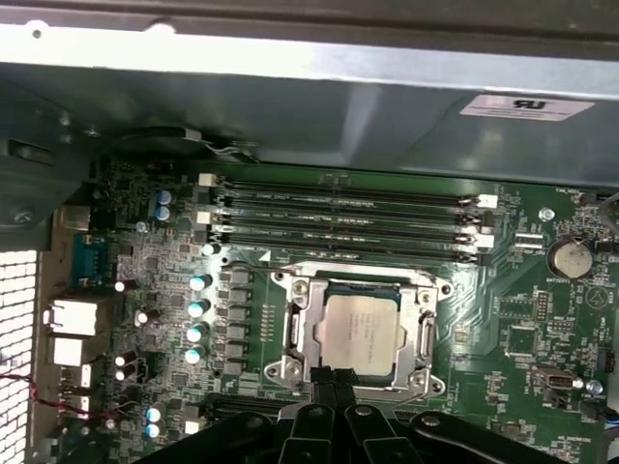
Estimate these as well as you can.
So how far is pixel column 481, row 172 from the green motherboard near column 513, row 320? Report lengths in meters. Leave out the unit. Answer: 0.086
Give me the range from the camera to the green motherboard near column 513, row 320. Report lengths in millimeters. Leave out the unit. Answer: 214
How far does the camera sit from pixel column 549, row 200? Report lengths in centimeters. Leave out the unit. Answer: 21.2
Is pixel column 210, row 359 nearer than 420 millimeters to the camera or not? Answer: Yes.
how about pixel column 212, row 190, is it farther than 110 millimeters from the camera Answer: Yes.
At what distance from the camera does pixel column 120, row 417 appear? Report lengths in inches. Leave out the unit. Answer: 8.7
